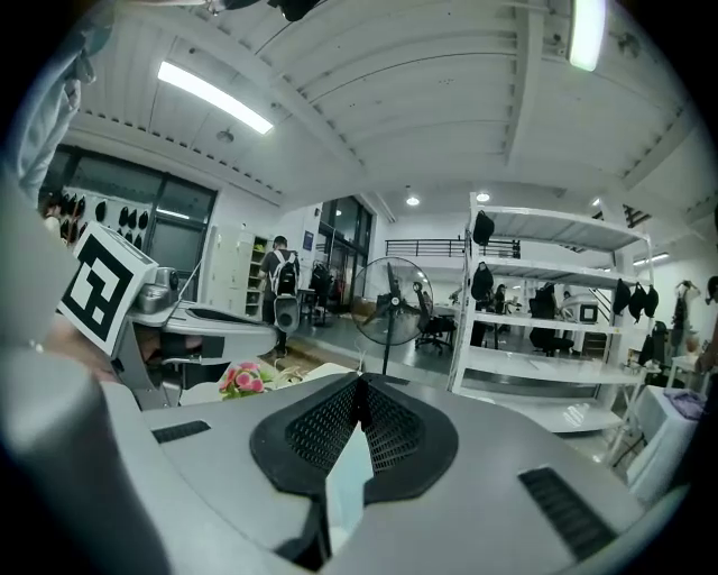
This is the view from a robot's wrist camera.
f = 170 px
measured depth of pixel <242, 227>: 7.1 feet
pixel <242, 227> to pixel <473, 348> dist: 10.9 feet
depth reading for pixel <478, 383>: 4.8 feet
depth order pixel <473, 348> vs pixel <314, 206> - farther: Pixel <314, 206>
depth of pixel <469, 319>: 3.6 feet
estimated depth of pixel <297, 217>: 11.4 feet
